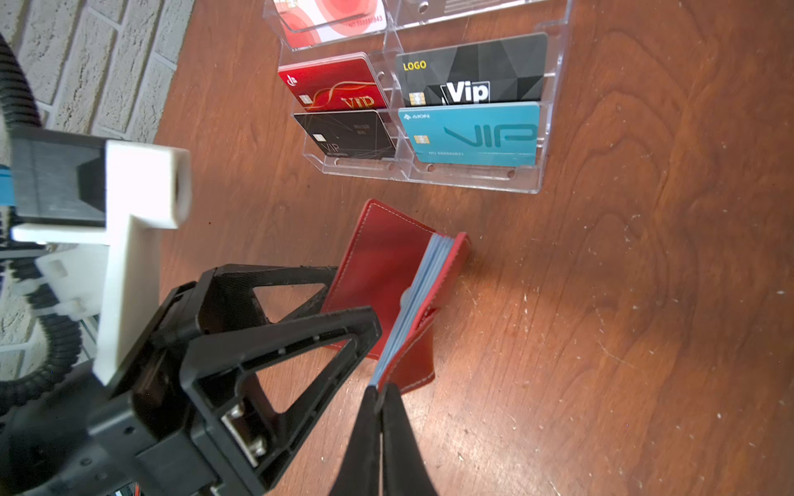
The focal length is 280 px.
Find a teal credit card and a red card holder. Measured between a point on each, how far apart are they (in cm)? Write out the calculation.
Teal credit card: pixel (472, 135), depth ≈ 18.5 cm
Red card holder: pixel (381, 261), depth ≈ 19.1 cm
Gap across the image ≈ 9.9 cm
Depth gap = 19.1 - 18.5 = 0.6 cm
Straight-line distance = √(gap across the image² + depth gap²) = √(9.9² + 0.6²) = 9.9 cm
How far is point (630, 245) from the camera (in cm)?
16.4
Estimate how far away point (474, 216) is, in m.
0.21
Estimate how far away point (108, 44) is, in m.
0.48
